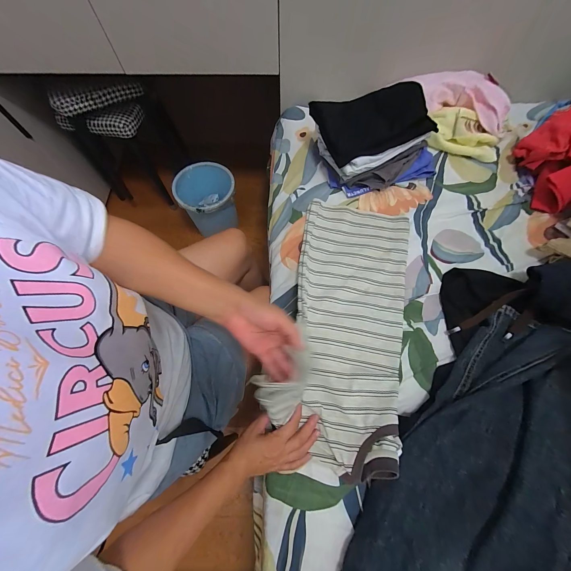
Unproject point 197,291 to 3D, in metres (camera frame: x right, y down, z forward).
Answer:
(-0.122, 0.008, 0.340)

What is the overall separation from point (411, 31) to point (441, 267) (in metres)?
0.638

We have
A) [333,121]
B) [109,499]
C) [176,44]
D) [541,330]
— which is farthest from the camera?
[176,44]

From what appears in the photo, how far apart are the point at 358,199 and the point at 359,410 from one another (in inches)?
18.51

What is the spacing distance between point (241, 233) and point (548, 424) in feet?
2.208

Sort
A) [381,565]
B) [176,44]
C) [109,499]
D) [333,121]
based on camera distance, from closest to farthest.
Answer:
[109,499], [381,565], [333,121], [176,44]

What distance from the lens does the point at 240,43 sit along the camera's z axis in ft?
2.158

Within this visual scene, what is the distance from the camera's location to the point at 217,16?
1.992ft

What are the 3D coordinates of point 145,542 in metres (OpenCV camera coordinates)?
(-0.170, 0.312, 0.296)

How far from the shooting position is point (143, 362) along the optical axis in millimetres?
258

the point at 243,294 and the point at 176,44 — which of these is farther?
the point at 176,44

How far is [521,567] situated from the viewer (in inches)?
12.13

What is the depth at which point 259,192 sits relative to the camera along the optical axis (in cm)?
129.7

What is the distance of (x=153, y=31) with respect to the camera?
0.627 m

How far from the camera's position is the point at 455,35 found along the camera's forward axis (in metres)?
0.611

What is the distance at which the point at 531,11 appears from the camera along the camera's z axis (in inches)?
21.00

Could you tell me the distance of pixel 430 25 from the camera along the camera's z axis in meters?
0.614

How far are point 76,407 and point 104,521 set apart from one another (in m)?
0.098

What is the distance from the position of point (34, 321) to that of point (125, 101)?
103.6cm

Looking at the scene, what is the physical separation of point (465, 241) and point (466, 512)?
1.666ft

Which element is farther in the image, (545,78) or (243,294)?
(545,78)

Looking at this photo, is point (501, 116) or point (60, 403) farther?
point (501, 116)

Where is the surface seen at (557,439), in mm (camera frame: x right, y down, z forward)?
(373, 211, 334)
